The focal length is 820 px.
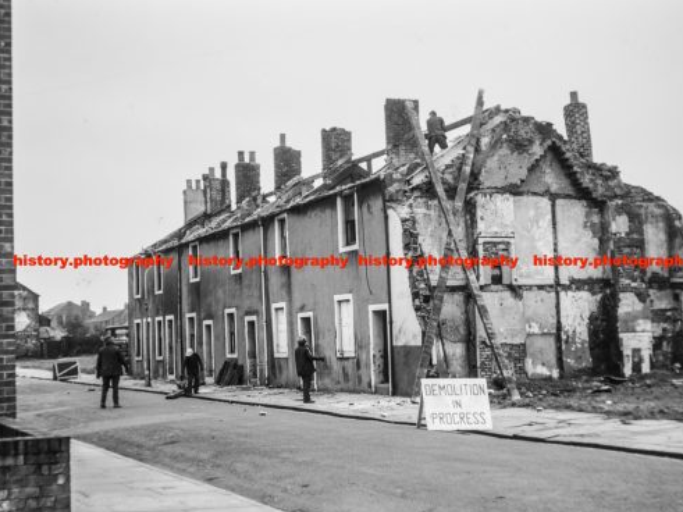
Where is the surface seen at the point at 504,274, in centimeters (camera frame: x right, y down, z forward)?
(450, 52, 2261)

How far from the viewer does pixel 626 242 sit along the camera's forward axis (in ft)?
82.0

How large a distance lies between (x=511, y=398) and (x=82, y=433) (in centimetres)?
966

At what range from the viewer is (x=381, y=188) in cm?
2242

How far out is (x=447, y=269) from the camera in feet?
62.9

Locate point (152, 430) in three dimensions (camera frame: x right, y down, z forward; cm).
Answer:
(-373, 344, 1617)

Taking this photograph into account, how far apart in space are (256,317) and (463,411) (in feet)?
54.4

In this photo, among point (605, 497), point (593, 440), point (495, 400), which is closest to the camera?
point (605, 497)

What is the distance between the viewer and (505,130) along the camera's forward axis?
76.7ft

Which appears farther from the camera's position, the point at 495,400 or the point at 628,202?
the point at 628,202

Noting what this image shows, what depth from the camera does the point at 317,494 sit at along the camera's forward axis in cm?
889

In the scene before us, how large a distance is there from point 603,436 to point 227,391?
657 inches

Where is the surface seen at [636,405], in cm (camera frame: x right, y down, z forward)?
(647, 328, 1786)

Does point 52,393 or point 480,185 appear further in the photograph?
point 52,393

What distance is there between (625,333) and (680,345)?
2700 mm

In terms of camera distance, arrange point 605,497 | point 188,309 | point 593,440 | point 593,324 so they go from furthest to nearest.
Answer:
point 188,309 > point 593,324 > point 593,440 > point 605,497

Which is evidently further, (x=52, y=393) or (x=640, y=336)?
(x=52, y=393)

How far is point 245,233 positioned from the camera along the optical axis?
30953mm

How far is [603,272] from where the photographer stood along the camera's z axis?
24.6m

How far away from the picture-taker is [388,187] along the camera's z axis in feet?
71.7

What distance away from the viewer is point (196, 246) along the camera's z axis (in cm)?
3554

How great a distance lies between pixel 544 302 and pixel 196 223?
72.8 feet

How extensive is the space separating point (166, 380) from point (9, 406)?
99.5 ft
